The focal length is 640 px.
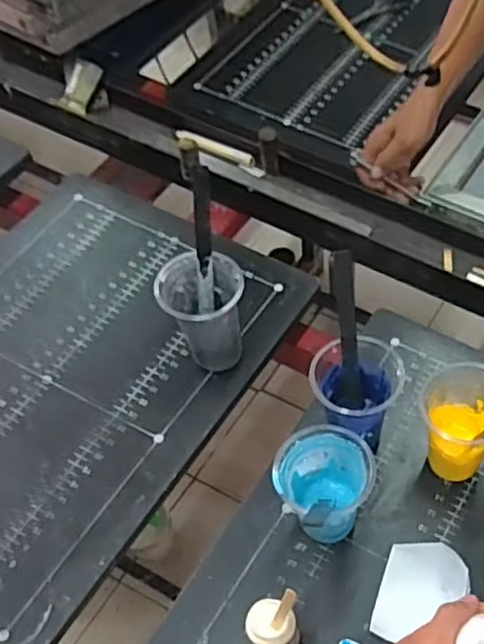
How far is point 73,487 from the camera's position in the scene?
27.75 inches

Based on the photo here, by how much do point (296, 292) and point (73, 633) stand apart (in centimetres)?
97.4

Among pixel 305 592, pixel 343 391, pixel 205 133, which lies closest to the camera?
pixel 305 592

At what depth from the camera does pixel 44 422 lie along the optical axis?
76.2 cm

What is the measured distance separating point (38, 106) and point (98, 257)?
263 millimetres

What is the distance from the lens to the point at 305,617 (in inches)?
22.67

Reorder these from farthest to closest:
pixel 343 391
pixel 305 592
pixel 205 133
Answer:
pixel 205 133 → pixel 343 391 → pixel 305 592

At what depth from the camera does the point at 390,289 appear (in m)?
1.726

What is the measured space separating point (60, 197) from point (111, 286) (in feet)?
0.552

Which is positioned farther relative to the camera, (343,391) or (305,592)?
(343,391)

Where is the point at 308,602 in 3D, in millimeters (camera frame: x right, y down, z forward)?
(61, 273, 586)

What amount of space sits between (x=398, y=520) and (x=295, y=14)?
0.872 meters

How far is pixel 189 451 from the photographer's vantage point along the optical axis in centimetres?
71.9

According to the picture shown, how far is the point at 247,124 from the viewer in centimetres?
105.9

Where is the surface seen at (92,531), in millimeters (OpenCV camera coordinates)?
(-154, 218, 667)

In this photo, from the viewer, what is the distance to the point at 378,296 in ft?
5.700

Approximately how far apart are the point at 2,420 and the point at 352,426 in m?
0.394

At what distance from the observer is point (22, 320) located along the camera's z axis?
2.809 ft

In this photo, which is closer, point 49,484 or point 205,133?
point 49,484

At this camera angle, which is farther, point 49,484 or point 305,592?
point 49,484

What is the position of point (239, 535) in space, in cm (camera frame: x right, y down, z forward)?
(-0.4, 21.8, 63.8)

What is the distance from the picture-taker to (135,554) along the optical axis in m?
1.406

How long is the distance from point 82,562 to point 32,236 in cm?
45.8
